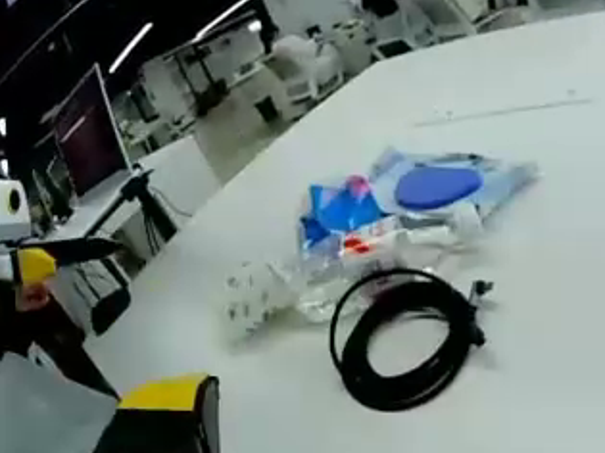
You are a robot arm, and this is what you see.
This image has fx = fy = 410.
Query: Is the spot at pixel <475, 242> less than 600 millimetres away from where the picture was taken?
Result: Yes.
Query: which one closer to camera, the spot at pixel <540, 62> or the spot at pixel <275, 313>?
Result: The spot at pixel <275, 313>.
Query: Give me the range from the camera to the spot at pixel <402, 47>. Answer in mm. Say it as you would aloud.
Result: Two thousand nine hundred thirty-nine millimetres.
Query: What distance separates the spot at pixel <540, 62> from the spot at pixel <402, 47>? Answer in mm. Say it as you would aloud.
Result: Two thousand six hundred fifteen millimetres.
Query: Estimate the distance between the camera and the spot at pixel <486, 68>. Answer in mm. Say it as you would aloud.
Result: Seven hundred eight millimetres.
